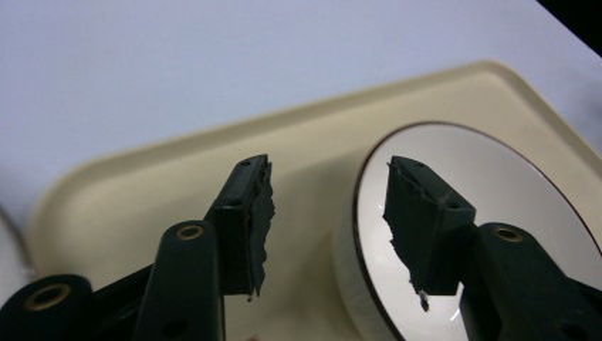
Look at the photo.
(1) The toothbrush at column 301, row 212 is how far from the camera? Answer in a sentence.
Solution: There isn't a toothbrush in this view.
(2) Checking: how far is the tray at column 142, row 185 from my camera right now? Answer in a sentence.
Solution: The camera sees the tray at column 142, row 185 at a depth of 0.159 metres.
(3) Where in the image can you see a bowl?
Solution: column 497, row 192
